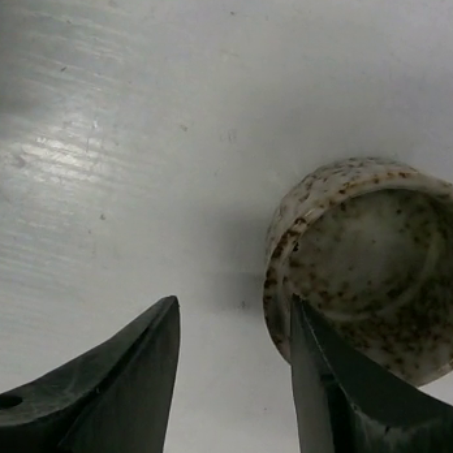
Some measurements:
- Tell me which way, left or right, the TCP should go for the grey-beige speckled cup. Return JSON.
- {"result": "right"}
- distance from camera to the grey-beige speckled cup in cm? No need to be exact. Return JSON.
- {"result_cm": 18}
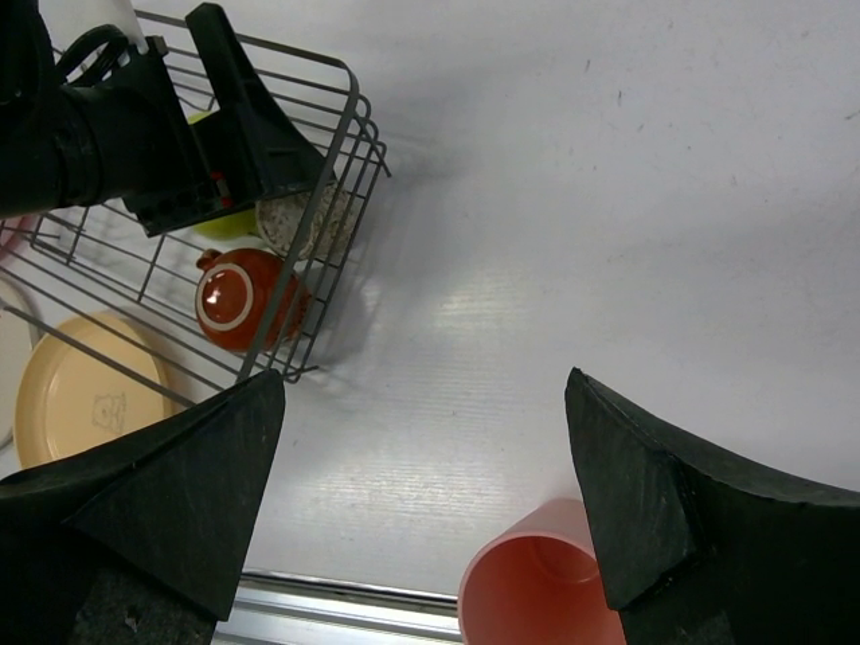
- Tell me which way, left or right, the TCP should go for the salmon-pink tumbler. Return JSON.
- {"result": "right"}
- distance from camera to the red mug at column 237, row 282 in cm? No need to be exact. Return JSON.
- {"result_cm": 38}
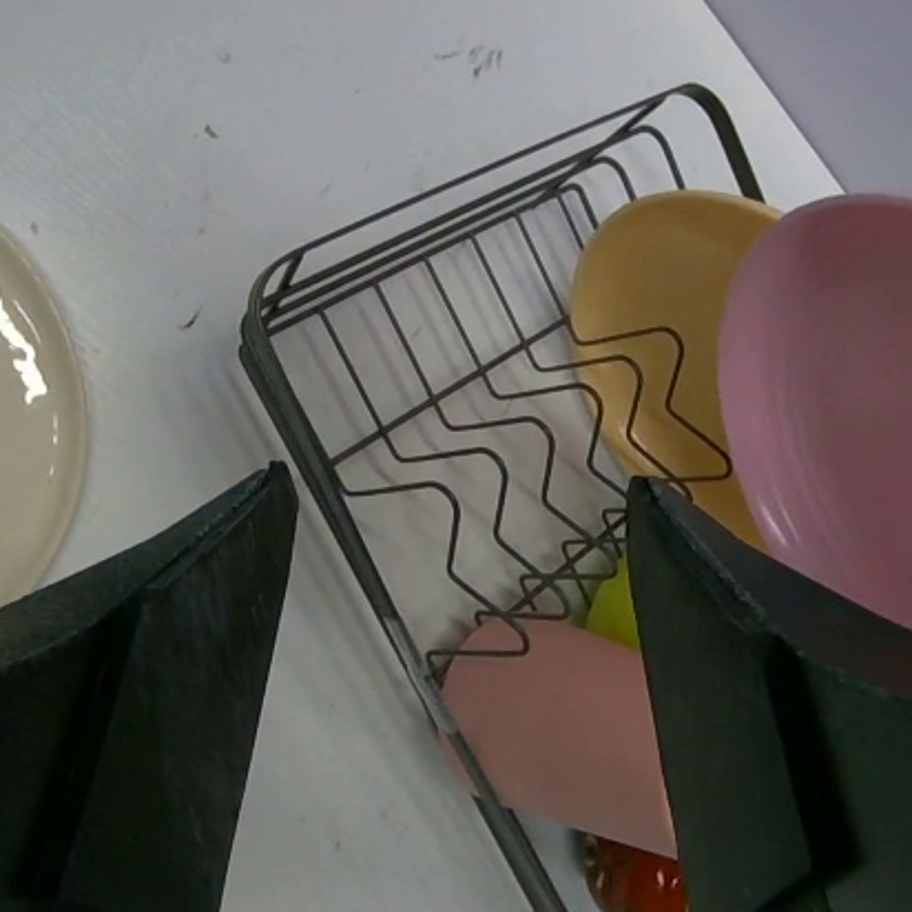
- Tell me which way, left or right, the TCP should go for the dish rack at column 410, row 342. Return JSON.
- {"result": "left"}
- distance from camera to the dish rack in cm? No need to be exact. Return JSON.
- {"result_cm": 43}
